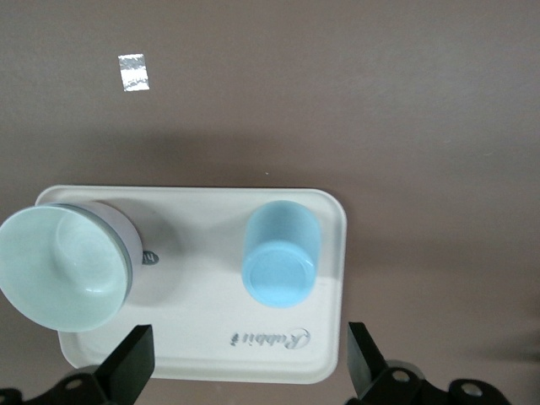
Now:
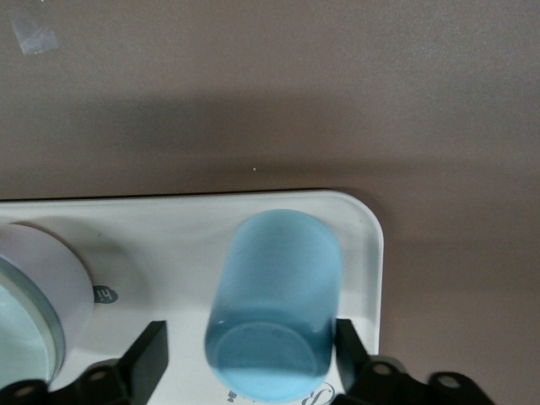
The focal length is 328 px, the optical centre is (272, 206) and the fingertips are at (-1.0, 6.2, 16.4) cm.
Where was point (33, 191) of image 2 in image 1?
[110, 179]
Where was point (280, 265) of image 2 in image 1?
[286, 225]
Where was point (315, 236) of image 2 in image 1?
[305, 216]
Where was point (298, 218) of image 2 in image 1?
[294, 205]
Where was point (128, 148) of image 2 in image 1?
[184, 155]
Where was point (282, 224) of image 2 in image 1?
[285, 207]
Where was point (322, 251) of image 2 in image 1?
[309, 224]
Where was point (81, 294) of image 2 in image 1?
[138, 253]
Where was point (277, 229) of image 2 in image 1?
[282, 210]
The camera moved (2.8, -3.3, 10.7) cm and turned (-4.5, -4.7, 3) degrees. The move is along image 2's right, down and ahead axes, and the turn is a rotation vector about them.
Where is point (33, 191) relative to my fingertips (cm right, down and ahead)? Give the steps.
Same point in image 1: (110, 179)
Lens distortion: small
Without the rotation = (110, 179) rotated by (4.5, 4.7, -3) degrees = (139, 162)
Parallax in x = 139 - 33 = 106 px
Pixels from centre = 139 - 272 = -133 px
Depth = (focal length × move right - pixels from centre × move ahead) / parallax = (328 × 2.8 - (-133) × 10.7) / 106 = (918.4 - (-1423.1)) / 106 = 2341.5 / 106 = 22.1 cm
Right of the camera ≈ -16.3 cm
Down from the camera ≈ -1.0 cm
From the fingertips = (right, down, depth) - fingertips = (-16.3, -1.0, 22.1) - (-1.0, 6.2, 16.4) = (-15.3, -7.2, 5.7) cm
Is that point where the fingertips would close? no
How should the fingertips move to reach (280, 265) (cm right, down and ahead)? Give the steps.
Same point in image 1: (286, 225)
Lens distortion: small
Without the rotation = (286, 225) rotated by (4.5, 4.7, -3) degrees = (313, 198)
Parallax in y = 198 - 265 = -67 px
Pixels from centre = 198 - 206 = -8 px
Depth = (focal length × move down - pixels from centre × move ahead) / parallax = (328 × (-3.3) - (-8) × 10.7) / (-67) = (-1082.4 - (-85.6)) / (-67) = -996.8 / (-67) = 14.9 cm
Right of the camera = (x - centre x) × depth / focal length = (280 - 272) × 14.9 / 328 = 0.4 cm
Down from the camera = (y - centre y) × depth / focal length = (265 - 206) × 14.9 / 328 = 2.7 cm
From the fingertips = (right, down, depth) - fingertips = (0.4, 2.7, 14.9) - (-1.0, 6.2, 16.4) = (1.4, -3.5, -1.5) cm
Is that point where the fingertips would close? no
